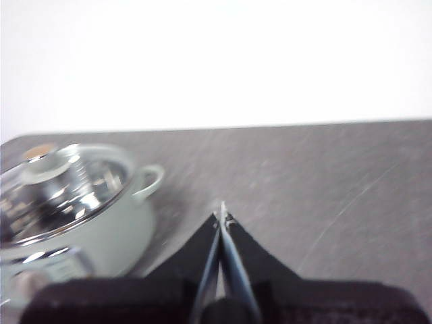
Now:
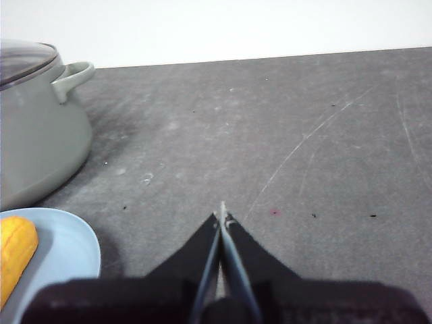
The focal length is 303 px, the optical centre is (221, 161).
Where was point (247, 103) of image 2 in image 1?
[278, 181]
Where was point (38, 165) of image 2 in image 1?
[122, 257]
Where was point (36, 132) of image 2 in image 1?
[122, 234]
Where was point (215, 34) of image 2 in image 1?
[249, 106]
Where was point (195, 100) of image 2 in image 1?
[233, 175]
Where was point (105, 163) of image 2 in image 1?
[164, 243]
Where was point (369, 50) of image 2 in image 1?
[390, 120]
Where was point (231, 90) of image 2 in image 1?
[264, 163]
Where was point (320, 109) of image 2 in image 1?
[342, 193]
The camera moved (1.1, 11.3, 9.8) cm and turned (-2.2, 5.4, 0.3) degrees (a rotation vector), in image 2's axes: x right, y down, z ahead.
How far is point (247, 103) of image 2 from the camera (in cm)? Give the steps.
Match in image 1: (278, 181)
Lens distortion: small
Corrected for the turn = (278, 181) rotated by (2.2, -5.4, -0.3) degrees = (249, 169)
Shift in y = 169 - 103 = 66 px
Pixels from centre = 169 - 161 = 8 px
Depth = (focal length * move down - pixels from centre * move ahead) / shift = (303 * 11.3 - 8 * 9.8) / 66 = (3423.9 - 78.4) / 66 = 3345.5 / 66 = 50.7 cm
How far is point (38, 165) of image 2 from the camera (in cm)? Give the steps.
Match in image 1: (122, 257)
Lens distortion: small
Corrected for the turn = (122, 257) rotated by (2.2, -5.4, -0.3) degrees = (91, 248)
Shift in y = 248 - 165 = 83 px
Pixels from centre = 248 - 161 = 87 px
Depth = (focal length * move down - pixels from centre * move ahead) / shift = (303 * 11.3 - 87 * 9.8) / 83 = (3423.9 - 852.6) / 83 = 2571.3 / 83 = 31.0 cm
